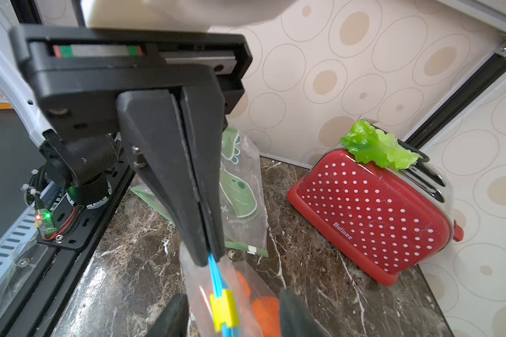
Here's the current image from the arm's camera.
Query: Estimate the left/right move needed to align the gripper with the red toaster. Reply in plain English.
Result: The arm's lateral step to align the jaws with the red toaster is 26.4 centimeters right.
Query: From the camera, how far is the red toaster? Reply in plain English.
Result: The z-distance from the camera to the red toaster is 37.9 centimeters.
